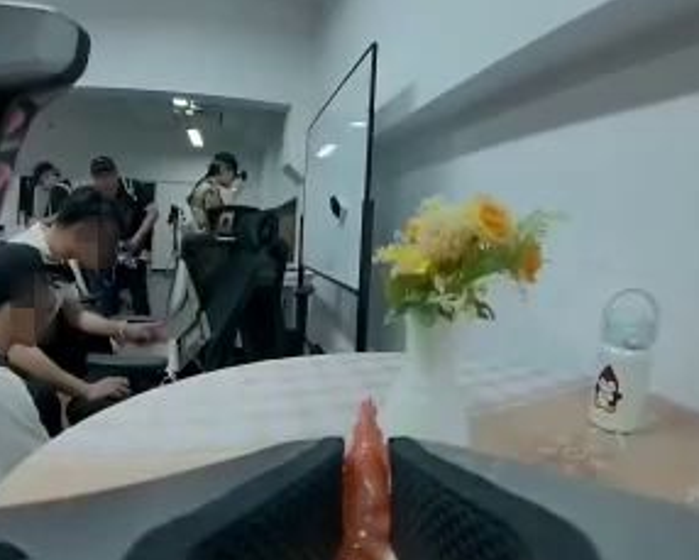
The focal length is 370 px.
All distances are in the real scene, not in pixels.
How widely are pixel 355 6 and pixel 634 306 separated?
7.141ft

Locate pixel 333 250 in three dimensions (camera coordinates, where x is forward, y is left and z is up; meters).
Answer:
(1.572, 0.069, 0.126)

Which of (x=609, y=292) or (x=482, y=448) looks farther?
(x=609, y=292)

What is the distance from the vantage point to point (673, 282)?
54.7cm

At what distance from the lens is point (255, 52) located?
9.025 feet

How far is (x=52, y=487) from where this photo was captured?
0.309m

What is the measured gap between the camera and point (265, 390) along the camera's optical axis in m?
0.640

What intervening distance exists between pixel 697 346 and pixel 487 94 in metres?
0.864

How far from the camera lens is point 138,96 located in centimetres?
268.4

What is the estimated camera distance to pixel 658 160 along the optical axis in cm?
55.6

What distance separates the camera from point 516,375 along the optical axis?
2.388ft

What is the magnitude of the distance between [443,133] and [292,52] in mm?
2251

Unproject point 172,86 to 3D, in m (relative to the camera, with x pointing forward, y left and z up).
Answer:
(2.592, 1.444, 1.536)

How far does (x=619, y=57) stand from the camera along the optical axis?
599 mm

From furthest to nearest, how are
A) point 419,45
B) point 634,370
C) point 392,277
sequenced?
1. point 419,45
2. point 634,370
3. point 392,277

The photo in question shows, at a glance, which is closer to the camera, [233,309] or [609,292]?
[609,292]

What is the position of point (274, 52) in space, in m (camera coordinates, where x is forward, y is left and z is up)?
(2.797, 0.656, 1.936)

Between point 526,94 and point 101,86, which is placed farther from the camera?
point 101,86

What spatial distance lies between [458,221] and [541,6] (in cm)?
71.4

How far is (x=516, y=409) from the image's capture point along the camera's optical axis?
1.858 feet

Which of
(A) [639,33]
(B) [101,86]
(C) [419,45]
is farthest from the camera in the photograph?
(B) [101,86]

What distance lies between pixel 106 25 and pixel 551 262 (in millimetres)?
3563

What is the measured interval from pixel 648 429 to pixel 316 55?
3.214 m
